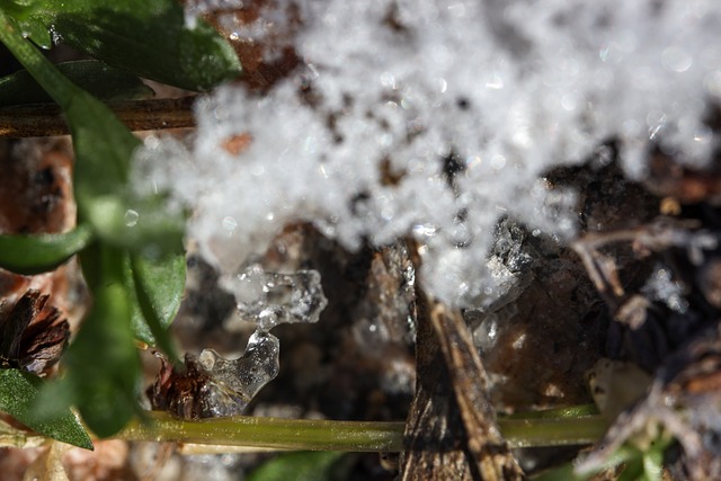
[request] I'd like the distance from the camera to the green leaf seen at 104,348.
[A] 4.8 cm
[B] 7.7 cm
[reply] [A] 4.8 cm
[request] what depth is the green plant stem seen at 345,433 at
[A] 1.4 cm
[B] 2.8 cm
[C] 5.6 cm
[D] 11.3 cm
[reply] [C] 5.6 cm
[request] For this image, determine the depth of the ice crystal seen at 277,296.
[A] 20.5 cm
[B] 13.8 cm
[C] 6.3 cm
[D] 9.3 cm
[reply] [C] 6.3 cm
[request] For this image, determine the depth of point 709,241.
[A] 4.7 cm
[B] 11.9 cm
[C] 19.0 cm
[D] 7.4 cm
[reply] [A] 4.7 cm
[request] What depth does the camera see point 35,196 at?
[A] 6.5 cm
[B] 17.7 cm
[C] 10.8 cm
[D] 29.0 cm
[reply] [A] 6.5 cm
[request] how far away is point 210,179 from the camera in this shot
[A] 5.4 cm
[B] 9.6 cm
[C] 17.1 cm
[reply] [A] 5.4 cm
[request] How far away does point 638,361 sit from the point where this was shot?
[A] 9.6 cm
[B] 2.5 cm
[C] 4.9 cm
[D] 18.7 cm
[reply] [C] 4.9 cm
